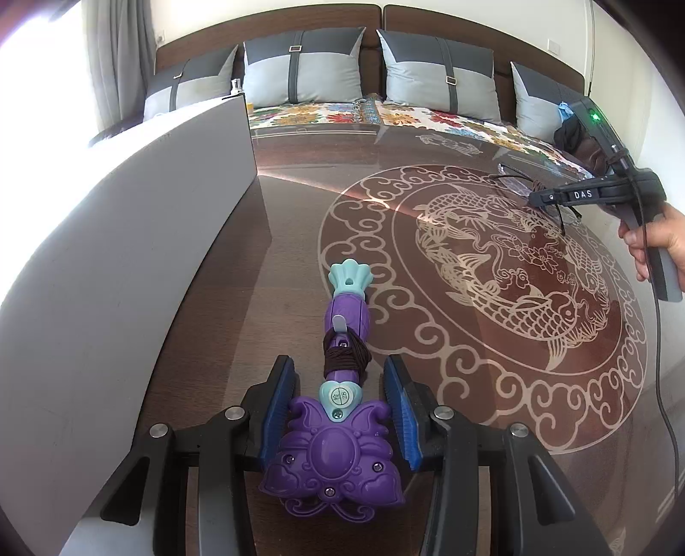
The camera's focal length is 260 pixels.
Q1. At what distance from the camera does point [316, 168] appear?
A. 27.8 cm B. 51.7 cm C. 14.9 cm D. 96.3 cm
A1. A

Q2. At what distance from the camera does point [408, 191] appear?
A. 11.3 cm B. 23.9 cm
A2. B

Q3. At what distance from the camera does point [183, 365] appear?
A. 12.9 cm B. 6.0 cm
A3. A

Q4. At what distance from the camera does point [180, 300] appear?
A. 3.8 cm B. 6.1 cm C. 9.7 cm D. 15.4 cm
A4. D

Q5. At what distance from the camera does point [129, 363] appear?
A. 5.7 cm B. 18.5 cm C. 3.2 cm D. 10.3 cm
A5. D

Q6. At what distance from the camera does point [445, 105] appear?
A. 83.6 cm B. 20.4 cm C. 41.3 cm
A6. A

